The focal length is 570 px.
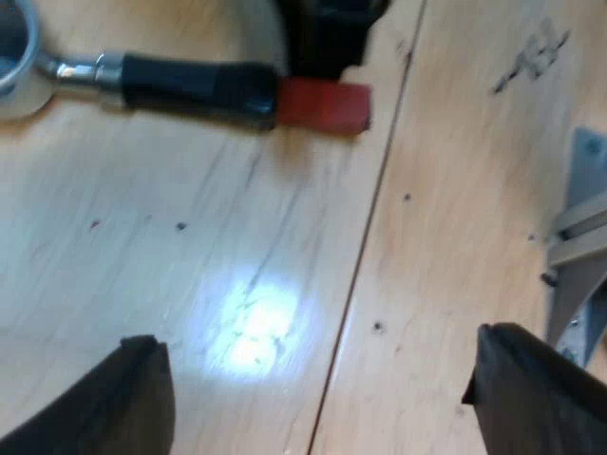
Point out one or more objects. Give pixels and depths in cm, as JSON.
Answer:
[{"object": "dark handle", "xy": [195, 87], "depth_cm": 27.5}, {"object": "holder", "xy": [142, 81], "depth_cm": 27.3}, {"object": "wooden table", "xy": [190, 285], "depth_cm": 27.0}]

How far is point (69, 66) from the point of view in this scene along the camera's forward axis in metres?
0.276

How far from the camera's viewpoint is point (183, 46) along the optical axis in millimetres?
303

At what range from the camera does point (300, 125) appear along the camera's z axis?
29.6 centimetres

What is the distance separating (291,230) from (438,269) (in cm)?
7.7

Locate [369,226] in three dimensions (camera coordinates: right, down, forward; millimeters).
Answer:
(33, 0, 291)

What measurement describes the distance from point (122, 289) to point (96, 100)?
3.75 inches

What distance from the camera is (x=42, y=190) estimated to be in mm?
271

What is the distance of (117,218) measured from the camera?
0.896ft

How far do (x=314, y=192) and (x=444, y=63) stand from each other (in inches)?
4.25

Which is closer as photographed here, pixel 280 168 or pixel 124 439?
pixel 124 439

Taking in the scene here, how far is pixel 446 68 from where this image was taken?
32.2cm

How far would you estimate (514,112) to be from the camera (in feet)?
1.055

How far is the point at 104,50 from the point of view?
29.5 cm

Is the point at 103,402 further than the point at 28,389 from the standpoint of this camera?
No

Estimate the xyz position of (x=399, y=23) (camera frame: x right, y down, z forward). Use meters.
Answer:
(0.054, -0.114, 0.326)

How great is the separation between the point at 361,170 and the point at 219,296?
0.319ft
